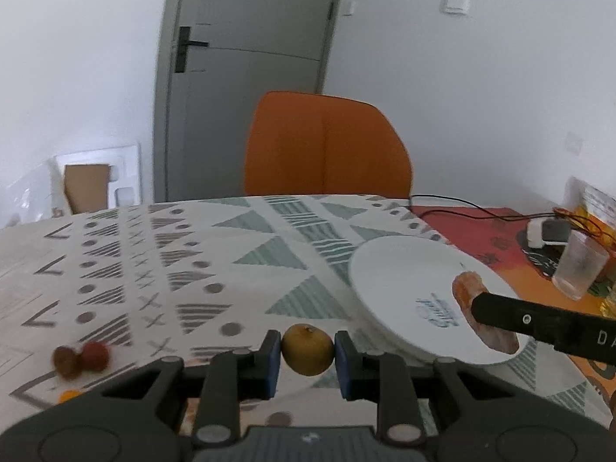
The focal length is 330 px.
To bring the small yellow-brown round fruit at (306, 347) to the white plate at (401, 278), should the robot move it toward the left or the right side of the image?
right
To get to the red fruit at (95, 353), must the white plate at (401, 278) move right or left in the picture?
left
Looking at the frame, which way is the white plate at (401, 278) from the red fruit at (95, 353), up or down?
up
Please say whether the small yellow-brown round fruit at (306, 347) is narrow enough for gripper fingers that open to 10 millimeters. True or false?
false
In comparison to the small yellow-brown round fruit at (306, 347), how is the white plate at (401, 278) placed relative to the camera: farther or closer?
farther
